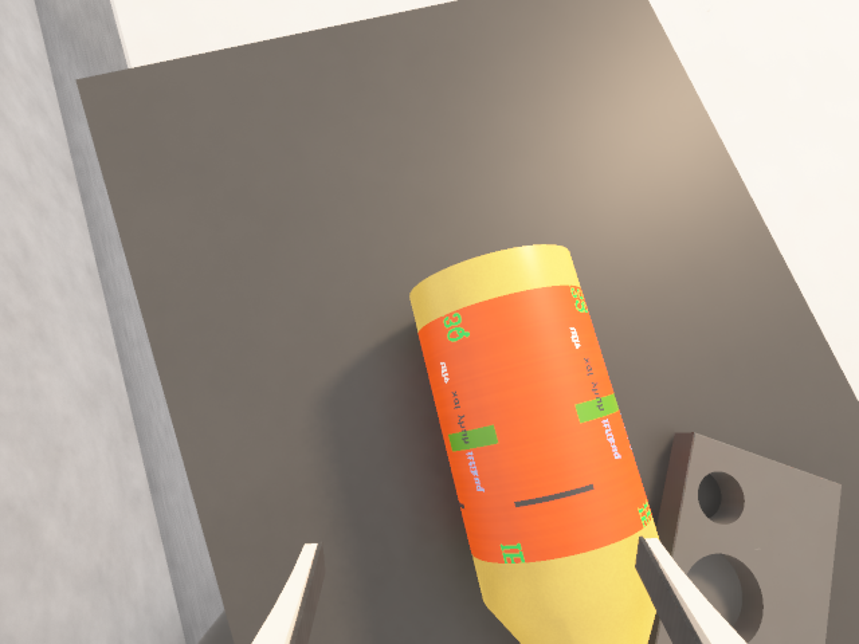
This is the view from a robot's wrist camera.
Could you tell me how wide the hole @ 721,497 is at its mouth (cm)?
2.1 cm
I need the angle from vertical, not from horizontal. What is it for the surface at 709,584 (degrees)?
90 degrees
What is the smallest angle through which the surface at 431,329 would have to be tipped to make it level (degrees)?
69 degrees
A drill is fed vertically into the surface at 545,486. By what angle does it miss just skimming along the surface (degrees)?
71 degrees
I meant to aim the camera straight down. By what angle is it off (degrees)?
15 degrees
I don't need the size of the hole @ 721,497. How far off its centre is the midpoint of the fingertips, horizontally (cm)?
12.1 cm
